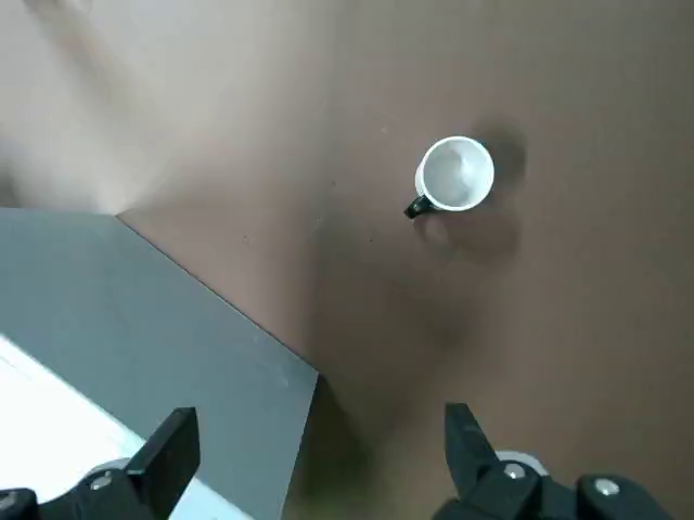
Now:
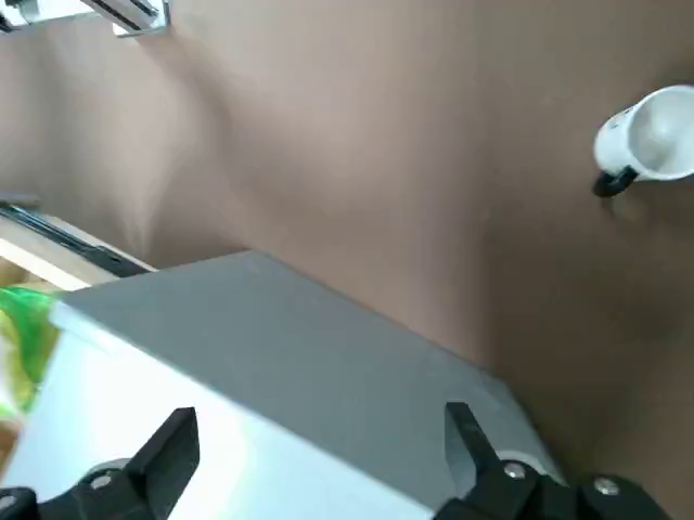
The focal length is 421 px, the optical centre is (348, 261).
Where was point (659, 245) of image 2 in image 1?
[457, 268]
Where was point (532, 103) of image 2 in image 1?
[372, 130]
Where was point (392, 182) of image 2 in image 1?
[243, 177]
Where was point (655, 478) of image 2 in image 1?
[430, 465]
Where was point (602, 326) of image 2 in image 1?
[404, 331]
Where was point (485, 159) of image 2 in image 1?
[326, 171]
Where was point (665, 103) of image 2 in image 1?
[462, 150]
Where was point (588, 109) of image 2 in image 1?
[415, 144]
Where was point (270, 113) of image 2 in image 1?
[142, 94]
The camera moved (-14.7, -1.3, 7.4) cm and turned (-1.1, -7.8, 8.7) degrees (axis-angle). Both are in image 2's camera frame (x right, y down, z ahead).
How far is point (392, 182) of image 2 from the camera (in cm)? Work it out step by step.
In image 1: (243, 177)
Lens distortion: small
Corrected for the turn = (243, 177) rotated by (1.1, 7.8, -8.7) degrees = (290, 183)
Shift in x = 290 - 392 = -102 px
Pixels from centre = 290 - 348 = -58 px
Depth = (focal length × move right - pixels from centre × move ahead) / shift = (421 × (-14.7) - (-58) × 7.4) / (-102) = (-6188.7 - (-429.2)) / (-102) = -5759.5 / (-102) = 56.5 cm
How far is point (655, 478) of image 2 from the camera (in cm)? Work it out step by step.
In image 1: (430, 465)
Lens distortion: small
Corrected for the turn = (430, 465) rotated by (1.1, 7.8, -8.7) degrees = (521, 444)
Shift in x = 521 - 655 = -134 px
Pixels from centre = 521 - 348 = 173 px
Depth = (focal length × move right - pixels from centre × move ahead) / shift = (421 × (-14.7) - 173 × 7.4) / (-134) = (-6188.7 - 1280.2) / (-134) = -7468.9 / (-134) = 55.7 cm
